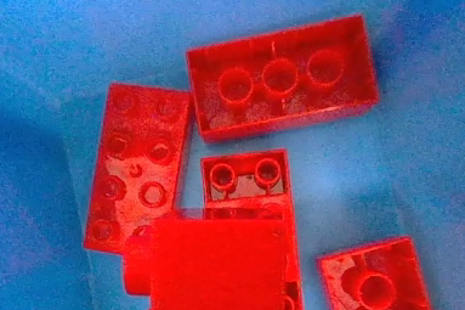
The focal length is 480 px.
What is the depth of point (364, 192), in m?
0.185
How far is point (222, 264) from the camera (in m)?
0.063
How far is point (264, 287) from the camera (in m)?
0.064
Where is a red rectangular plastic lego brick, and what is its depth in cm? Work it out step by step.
Pixel: (301, 75)
Opposite edges: (195, 97), (372, 61)
Size in pixels = sqrt((372 - 195)**2 + (97 - 61)**2) = 181 px
Real size ~ 6.3 cm
Depth = focal length * real size / size in pixels = 480 * 6.3 / 181 = 16.7 cm
